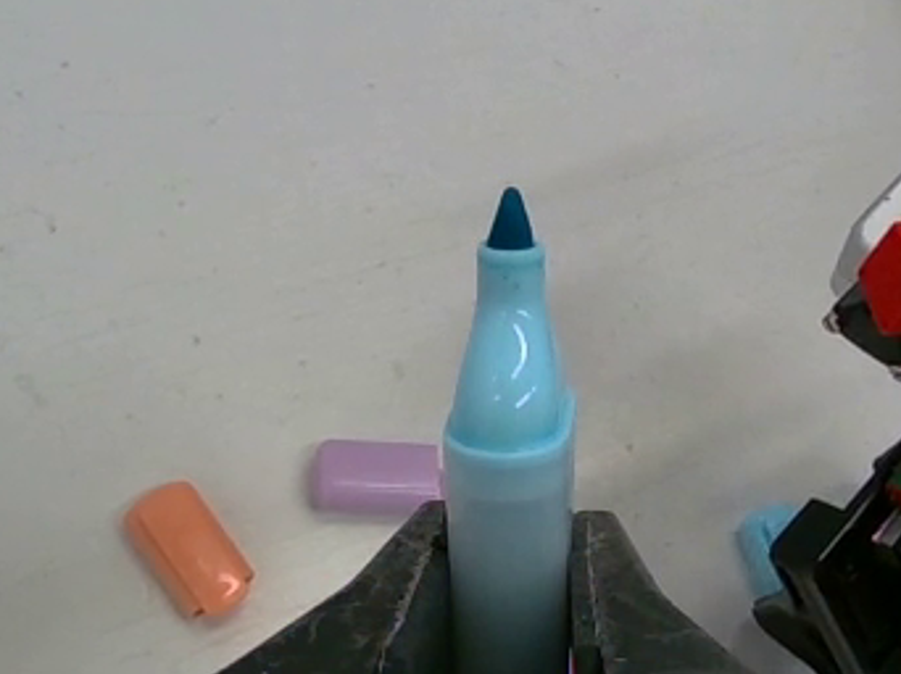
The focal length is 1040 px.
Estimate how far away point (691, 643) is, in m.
0.093
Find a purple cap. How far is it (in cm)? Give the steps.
Location: (356, 477)
Edge pixels: (375, 443), (375, 514)
Apparent span = 514 - 443 = 71 px
Real span ≈ 2.3 cm
Depth = focal length × real span / apparent span = 1040 × 2.3 / 71 = 33.7 cm
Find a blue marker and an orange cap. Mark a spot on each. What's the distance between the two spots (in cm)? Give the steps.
Blue marker: at (515, 412), depth ≈ 11.1 cm
Orange cap: at (183, 543), depth ≈ 31.5 cm
Difference in the image plane ≈ 11.7 cm
Depth difference = 31.5 - 11.1 = 20.4 cm
Straight-line distance = √(difference in the image plane² + depth difference²) = √(11.7² + 20.4²) = 23.5 cm
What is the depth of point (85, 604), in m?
0.316
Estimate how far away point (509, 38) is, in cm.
43.3
